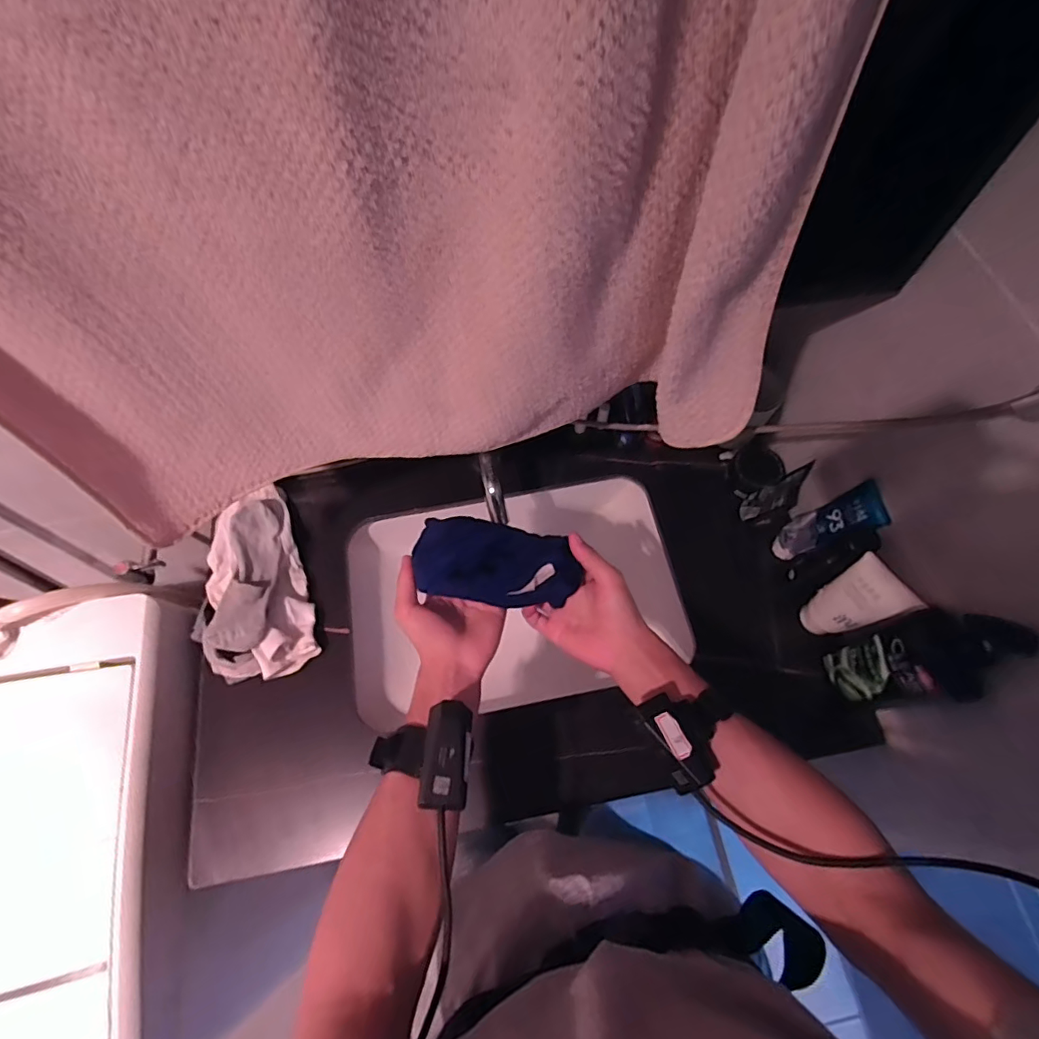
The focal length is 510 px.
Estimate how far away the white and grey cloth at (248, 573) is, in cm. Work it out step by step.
Edge pixels: (234, 502), (279, 678)
Actual span ~ 22.9 cm
Span in the image = sqrt((279 - 234)**2 + (678 - 502)**2) = 182 px
Depth = focal length * actual span / span in the image = 510 * 22.9 / 182 = 64.2 cm
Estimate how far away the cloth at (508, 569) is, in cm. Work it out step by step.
Edge pixels: (412, 549), (584, 580)
Actual span ~ 16.8 cm
Span in the image = sqrt((584 - 412)**2 + (580 - 549)**2) = 175 px
Depth = focal length * actual span / span in the image = 510 * 16.8 / 175 = 49.0 cm
